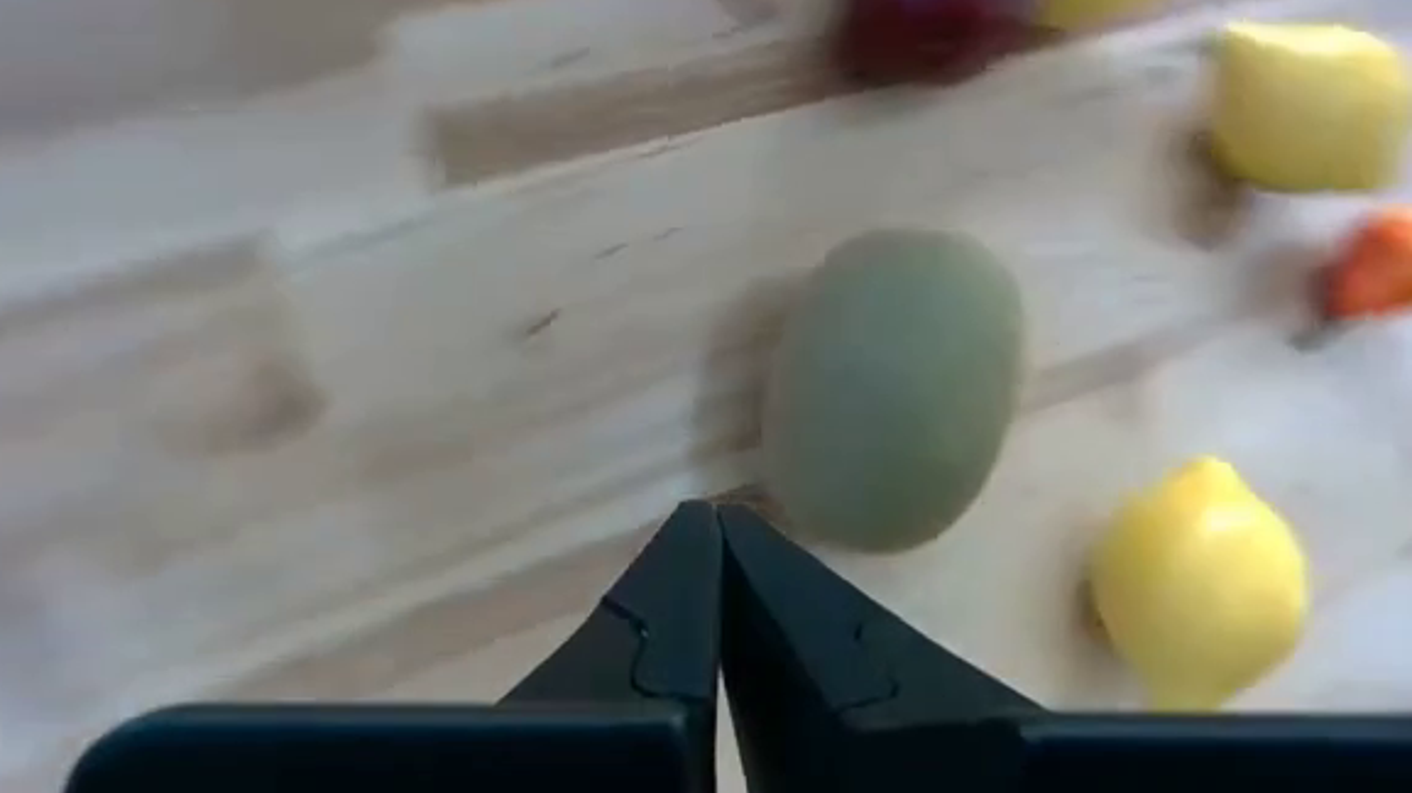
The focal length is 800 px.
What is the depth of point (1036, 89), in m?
0.230
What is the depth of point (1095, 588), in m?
0.197
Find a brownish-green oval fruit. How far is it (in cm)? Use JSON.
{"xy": [891, 390], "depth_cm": 16.6}
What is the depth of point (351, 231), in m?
0.175
